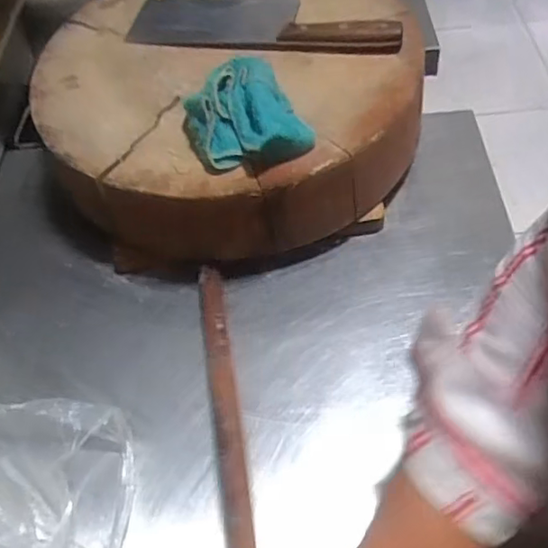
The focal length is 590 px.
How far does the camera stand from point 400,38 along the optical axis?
0.597 meters

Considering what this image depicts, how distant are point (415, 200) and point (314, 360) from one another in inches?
8.65

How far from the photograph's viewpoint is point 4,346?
22.96 inches

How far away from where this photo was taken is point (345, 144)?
53.5 centimetres

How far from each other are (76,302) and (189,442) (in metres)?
0.195

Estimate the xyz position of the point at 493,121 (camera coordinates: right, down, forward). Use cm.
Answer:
(68.5, -47.6, 181.8)

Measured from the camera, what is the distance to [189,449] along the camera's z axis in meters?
0.503

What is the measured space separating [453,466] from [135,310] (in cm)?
36.5

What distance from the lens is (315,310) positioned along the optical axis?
1.848 feet

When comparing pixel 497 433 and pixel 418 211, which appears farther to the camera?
pixel 418 211

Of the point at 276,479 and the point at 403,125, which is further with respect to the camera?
the point at 403,125

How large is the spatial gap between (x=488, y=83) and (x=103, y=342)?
168.2cm

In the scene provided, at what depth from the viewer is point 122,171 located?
54.0 centimetres

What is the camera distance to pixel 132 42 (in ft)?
2.201

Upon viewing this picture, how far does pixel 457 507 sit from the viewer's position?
0.313 meters

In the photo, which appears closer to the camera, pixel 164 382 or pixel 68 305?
pixel 164 382

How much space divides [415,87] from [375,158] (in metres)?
0.089

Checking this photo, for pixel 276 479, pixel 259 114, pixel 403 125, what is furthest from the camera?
pixel 403 125

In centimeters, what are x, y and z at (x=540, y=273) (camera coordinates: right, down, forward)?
(13.7, 0.0, 29.9)

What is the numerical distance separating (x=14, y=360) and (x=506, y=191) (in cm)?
178.5

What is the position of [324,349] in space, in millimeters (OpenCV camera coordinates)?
(46, 68, 538)

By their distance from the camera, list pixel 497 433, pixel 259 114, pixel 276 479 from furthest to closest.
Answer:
pixel 259 114 → pixel 276 479 → pixel 497 433

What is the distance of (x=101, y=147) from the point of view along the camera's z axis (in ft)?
1.877
